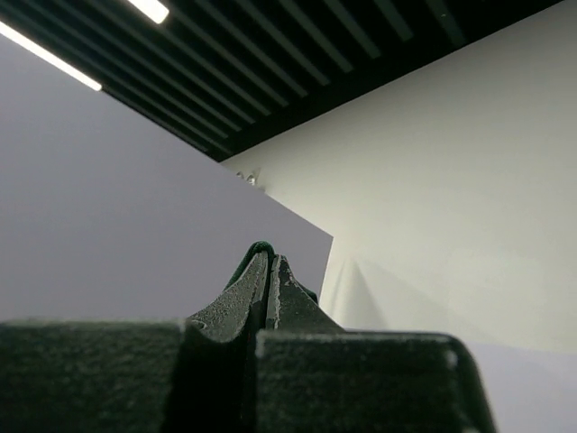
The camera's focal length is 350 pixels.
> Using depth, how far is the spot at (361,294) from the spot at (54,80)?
approximately 107.2 cm
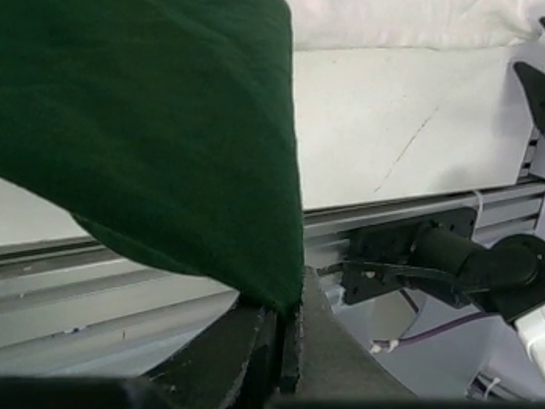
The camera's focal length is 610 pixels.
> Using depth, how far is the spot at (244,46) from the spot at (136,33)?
approximately 4.3 cm
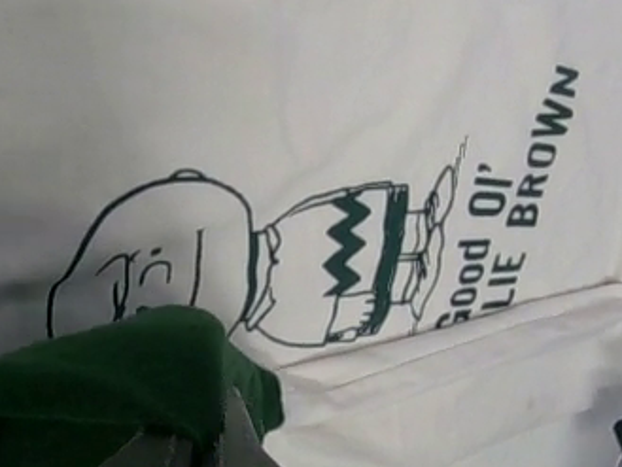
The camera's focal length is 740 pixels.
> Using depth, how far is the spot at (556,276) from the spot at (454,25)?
approximately 20.8 cm
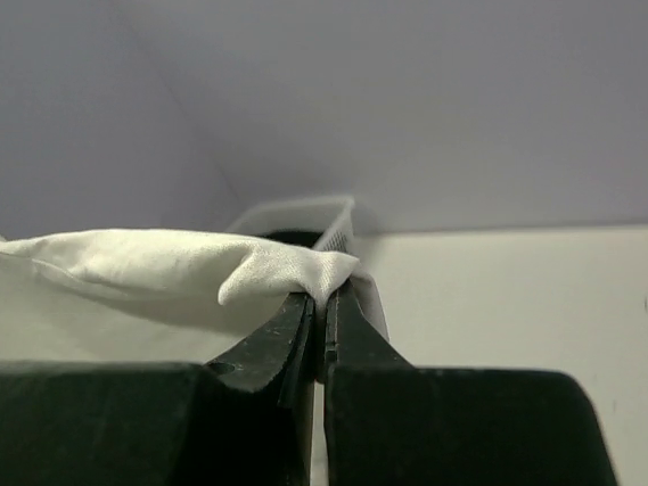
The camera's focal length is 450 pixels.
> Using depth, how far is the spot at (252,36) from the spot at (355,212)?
approximately 41.1 cm
